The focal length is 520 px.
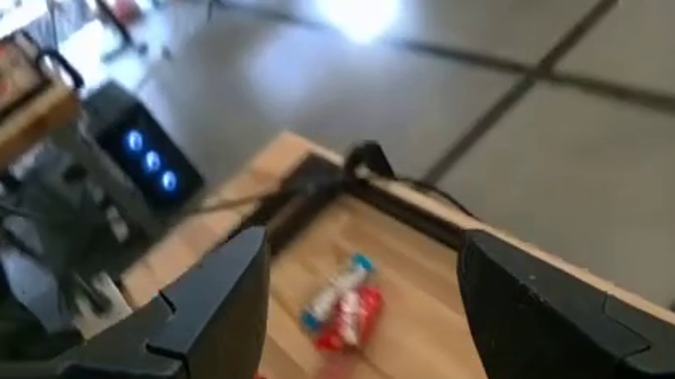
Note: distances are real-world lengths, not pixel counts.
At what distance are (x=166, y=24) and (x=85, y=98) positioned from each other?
234.5 centimetres

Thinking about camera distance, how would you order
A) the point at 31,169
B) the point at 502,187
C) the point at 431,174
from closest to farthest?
the point at 502,187
the point at 431,174
the point at 31,169

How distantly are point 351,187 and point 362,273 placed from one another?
0.140 metres

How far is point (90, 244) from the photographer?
2213 mm

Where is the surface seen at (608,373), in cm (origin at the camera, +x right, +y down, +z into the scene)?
(3.3, 2.2, 6.4)

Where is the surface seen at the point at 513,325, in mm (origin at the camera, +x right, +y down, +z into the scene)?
(28, 22, 86)

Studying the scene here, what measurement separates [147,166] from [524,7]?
1785mm

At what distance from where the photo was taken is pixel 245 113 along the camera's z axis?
2.705 metres

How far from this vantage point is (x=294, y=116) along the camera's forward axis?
2.474 metres

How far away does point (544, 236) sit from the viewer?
4.862 ft

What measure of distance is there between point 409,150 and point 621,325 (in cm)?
192.9

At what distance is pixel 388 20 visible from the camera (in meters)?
2.769

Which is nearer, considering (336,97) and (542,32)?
(542,32)

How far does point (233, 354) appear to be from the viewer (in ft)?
0.247

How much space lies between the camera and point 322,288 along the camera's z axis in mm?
568

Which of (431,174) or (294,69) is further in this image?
(294,69)

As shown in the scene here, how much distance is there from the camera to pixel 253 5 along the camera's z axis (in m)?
3.784

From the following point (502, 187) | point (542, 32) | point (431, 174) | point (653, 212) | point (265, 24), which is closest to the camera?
point (653, 212)

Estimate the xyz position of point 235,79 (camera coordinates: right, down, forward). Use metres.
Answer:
(-0.600, -0.648, 3.042)

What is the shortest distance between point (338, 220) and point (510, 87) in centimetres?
157.1

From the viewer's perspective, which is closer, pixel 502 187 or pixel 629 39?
pixel 502 187

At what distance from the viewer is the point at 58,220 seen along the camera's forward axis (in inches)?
96.38

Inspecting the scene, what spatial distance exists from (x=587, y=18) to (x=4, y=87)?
2104 millimetres
